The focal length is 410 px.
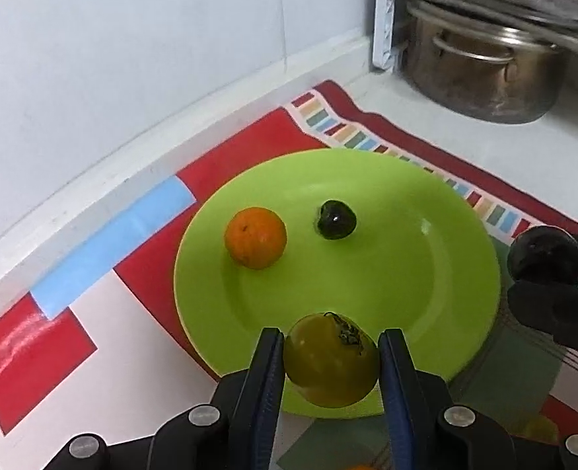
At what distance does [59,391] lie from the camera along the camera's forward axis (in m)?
0.236

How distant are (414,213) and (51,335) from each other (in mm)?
292

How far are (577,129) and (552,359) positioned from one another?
31.6 cm

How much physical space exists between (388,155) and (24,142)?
0.307 m

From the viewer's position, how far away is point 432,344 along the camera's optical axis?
0.226 metres

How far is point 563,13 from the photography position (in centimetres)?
27.9

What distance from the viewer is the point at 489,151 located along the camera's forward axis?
361mm

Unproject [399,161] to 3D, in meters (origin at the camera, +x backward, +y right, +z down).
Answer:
(-0.323, 0.091, -0.061)

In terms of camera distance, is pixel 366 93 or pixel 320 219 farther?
pixel 366 93

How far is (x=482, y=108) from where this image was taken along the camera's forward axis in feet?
1.249

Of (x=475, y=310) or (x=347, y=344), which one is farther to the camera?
(x=475, y=310)

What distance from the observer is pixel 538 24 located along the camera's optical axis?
0.944ft

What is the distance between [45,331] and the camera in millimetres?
262

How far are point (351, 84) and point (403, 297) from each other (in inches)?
11.55

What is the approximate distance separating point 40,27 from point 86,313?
204mm

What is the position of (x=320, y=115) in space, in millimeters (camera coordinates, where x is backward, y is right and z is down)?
(-395, 30, -120)

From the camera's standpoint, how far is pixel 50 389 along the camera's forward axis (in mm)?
236

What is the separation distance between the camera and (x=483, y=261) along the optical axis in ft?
0.838

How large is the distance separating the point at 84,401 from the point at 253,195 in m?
0.199

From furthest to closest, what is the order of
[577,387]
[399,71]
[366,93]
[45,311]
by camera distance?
[399,71] → [366,93] → [45,311] → [577,387]

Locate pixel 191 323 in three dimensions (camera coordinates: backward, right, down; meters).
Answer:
(-0.244, -0.061, 0.055)

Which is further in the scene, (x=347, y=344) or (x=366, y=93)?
(x=366, y=93)

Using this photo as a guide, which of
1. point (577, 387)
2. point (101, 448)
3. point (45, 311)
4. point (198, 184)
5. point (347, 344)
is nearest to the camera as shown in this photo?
point (101, 448)
